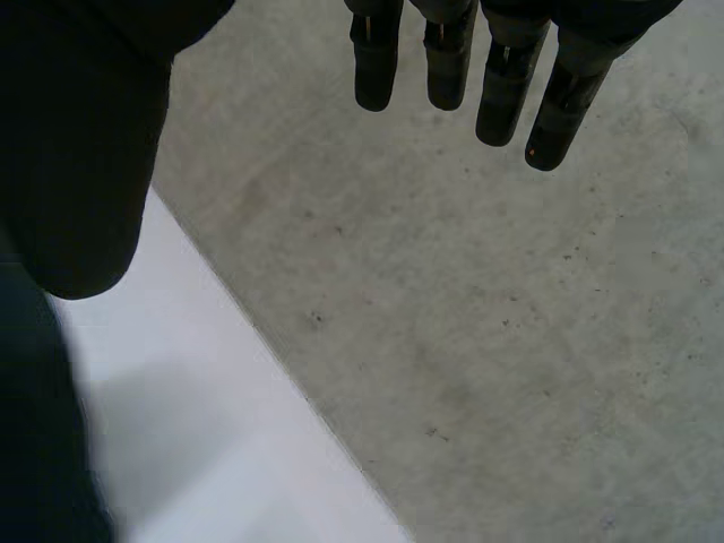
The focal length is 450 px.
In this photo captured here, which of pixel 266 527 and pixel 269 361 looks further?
pixel 269 361

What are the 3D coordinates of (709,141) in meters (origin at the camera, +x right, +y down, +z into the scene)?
(0.407, -0.146, 0.511)

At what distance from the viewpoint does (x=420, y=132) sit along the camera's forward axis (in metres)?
0.564

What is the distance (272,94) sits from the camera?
0.595 metres

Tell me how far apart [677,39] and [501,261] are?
0.328m

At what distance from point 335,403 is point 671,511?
0.415m

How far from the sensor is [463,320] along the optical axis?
0.555 metres

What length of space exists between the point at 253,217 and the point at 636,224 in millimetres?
475

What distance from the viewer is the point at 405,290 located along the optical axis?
566 mm

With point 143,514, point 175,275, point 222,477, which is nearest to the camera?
point 143,514

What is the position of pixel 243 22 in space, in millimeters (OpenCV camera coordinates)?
(-155, -334, 601)

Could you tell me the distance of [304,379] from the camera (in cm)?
58.8

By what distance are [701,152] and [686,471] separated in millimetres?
371

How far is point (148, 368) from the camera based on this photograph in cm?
35.7

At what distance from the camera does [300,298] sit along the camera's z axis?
1.931ft

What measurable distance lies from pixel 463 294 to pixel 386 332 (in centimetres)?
10.7

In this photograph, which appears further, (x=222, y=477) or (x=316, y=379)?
(x=316, y=379)

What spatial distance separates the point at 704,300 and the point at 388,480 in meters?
0.435

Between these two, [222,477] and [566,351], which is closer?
[222,477]

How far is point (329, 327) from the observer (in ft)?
1.910

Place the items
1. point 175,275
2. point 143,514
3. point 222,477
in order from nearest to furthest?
point 143,514
point 222,477
point 175,275

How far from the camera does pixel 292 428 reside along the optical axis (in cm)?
49.8

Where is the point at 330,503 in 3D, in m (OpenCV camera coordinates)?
(-0.028, 0.242, 0.454)
